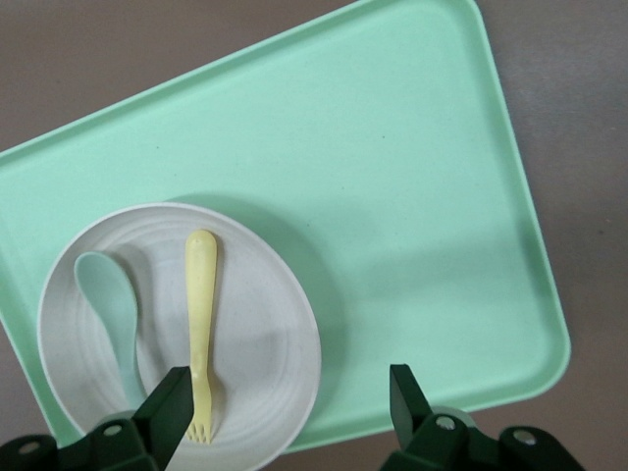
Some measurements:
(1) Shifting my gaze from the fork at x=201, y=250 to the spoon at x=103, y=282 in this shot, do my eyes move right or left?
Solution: Left
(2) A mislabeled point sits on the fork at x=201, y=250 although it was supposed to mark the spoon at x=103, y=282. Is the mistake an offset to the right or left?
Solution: Right
